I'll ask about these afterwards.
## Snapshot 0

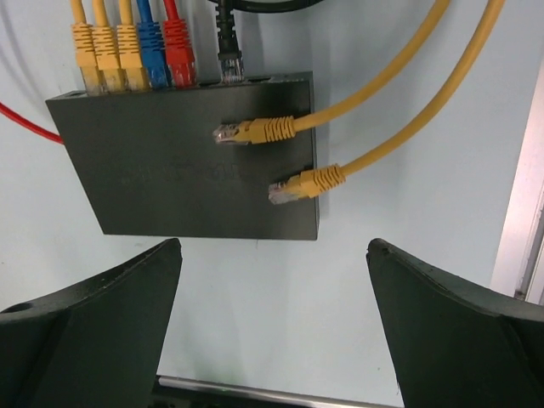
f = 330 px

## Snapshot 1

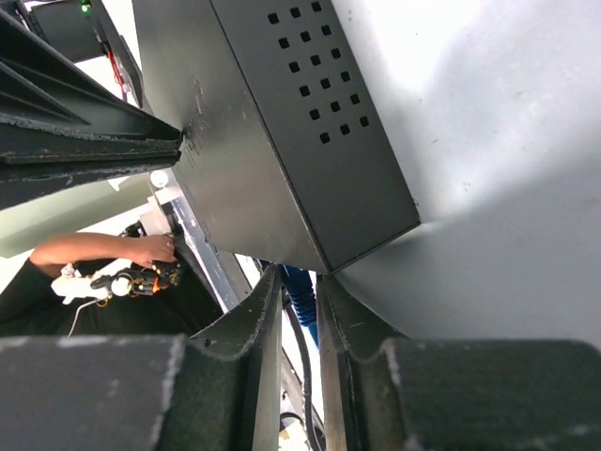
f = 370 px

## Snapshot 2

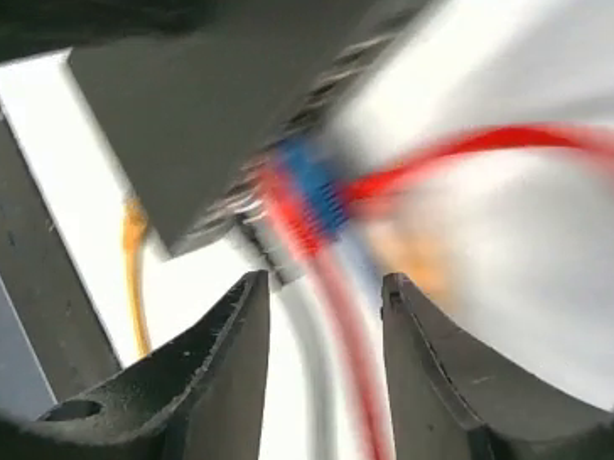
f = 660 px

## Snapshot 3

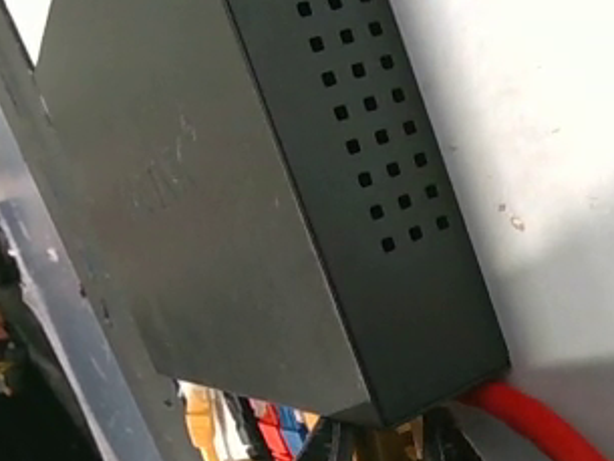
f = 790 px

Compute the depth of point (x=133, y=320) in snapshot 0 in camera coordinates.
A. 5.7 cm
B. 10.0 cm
B

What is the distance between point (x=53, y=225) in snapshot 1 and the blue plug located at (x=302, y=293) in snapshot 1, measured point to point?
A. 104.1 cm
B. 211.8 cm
B

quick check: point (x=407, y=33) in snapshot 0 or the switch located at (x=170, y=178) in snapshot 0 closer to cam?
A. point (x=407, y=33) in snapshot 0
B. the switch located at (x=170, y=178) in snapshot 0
A

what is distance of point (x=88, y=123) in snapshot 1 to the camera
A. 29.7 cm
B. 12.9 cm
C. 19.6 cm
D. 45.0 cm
B

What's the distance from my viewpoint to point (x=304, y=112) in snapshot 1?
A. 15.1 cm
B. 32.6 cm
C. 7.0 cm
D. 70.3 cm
C

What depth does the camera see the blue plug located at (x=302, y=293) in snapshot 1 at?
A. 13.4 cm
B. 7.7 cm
A

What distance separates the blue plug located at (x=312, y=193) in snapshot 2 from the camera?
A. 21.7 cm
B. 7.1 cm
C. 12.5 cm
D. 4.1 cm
A

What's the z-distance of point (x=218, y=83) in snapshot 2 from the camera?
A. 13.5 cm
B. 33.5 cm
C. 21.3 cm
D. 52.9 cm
C

